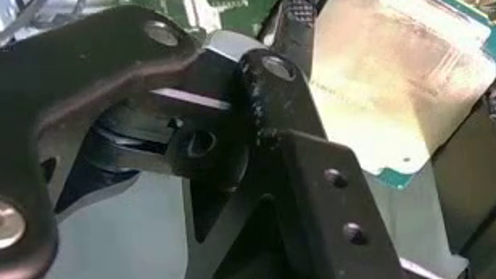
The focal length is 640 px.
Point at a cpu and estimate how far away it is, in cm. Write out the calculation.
Position in the image: (405, 74)
Edge pixels: (314, 27), (465, 116)
Span in the image = √((465 − 314)² + (116 − 27)²) = 175 px
True span ≈ 4.1 cm
Distance from the camera = focal length × true span ÷ span in the image = 640 × 4.1 ÷ 175 = 15.0 cm
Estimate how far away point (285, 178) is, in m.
0.084
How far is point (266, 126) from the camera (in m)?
0.094
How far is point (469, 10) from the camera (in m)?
0.139
